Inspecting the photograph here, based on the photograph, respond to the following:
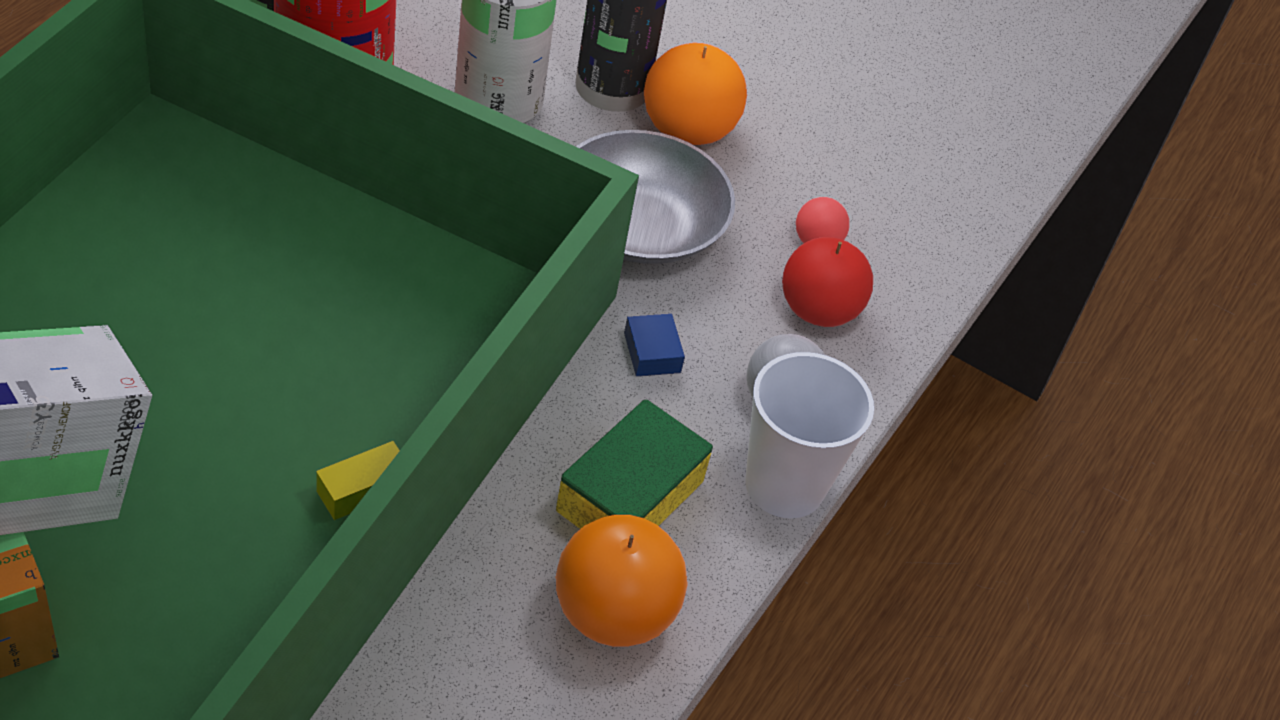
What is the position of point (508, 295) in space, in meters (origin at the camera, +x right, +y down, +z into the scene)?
(-0.092, -0.045, 1.243)

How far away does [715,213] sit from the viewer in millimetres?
1306

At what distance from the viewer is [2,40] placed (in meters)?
2.417

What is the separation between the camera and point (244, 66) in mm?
1257

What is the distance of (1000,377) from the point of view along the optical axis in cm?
225.8

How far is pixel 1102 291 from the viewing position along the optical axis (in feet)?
7.863

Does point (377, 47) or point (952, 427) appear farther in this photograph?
point (952, 427)

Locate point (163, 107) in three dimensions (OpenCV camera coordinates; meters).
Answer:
(-0.354, -0.188, 1.318)

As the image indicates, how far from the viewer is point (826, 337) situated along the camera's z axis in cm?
126.4

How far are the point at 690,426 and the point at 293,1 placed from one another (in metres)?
0.412

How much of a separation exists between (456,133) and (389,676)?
1.238ft

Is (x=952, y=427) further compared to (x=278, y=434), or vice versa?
(x=952, y=427)

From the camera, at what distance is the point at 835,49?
1.477 meters

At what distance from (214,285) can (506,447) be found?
0.236 meters

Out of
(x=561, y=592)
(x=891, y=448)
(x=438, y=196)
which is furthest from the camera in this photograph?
(x=891, y=448)

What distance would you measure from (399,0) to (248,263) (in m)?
0.318

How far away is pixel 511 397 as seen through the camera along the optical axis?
1116 mm

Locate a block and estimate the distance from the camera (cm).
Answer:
[352,479], 109.7 cm
